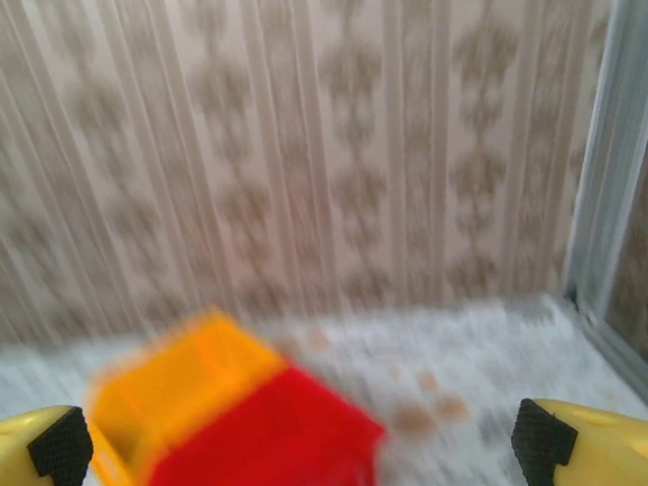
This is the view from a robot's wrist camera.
Hey, the gripper's getting a bit close to the red bin at column 285, row 459 — which way should it scoot sideways to back off?
1) left
2) right
Answer: 2
If the fingertips moved straight toward the yellow-orange bin at column 153, row 402 and could travel 80 cm, would they reach it?
1) No
2) Yes
Answer: 2
